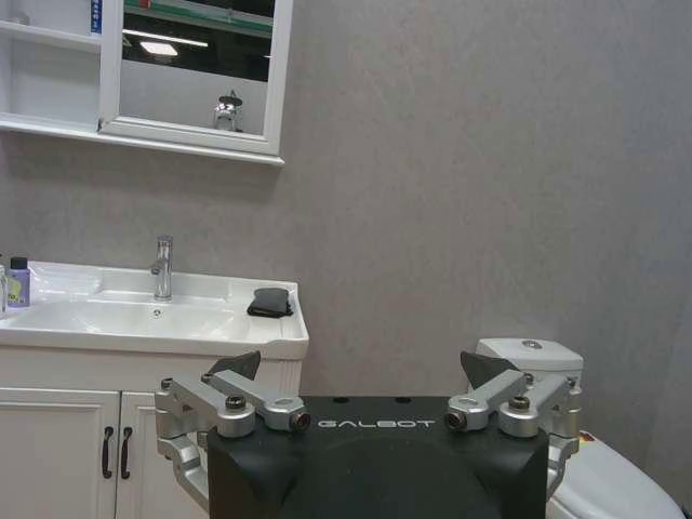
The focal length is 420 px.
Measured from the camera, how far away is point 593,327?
1557 mm

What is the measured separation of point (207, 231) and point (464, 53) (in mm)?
974

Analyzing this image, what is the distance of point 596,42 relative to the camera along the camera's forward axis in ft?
4.476

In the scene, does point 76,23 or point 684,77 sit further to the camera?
point 684,77

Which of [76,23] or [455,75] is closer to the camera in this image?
[76,23]

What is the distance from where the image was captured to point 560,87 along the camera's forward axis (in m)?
1.374

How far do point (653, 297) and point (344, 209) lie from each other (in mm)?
1242

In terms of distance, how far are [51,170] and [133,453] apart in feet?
2.693

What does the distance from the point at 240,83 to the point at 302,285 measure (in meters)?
0.623

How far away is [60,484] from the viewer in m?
0.889

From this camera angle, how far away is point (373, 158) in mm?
1321

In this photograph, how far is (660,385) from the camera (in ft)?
5.425

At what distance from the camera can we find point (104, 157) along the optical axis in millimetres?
1196

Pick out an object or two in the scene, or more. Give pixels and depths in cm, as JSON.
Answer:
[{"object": "dark cap", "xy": [20, 263], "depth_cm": 99.0}]

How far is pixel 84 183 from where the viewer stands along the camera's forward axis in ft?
3.936

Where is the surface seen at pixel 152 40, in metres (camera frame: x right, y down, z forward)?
(-0.490, -0.582, 1.090)

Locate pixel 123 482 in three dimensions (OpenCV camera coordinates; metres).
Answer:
(-0.473, 0.484, 0.910)

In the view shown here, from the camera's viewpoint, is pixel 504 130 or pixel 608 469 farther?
pixel 504 130
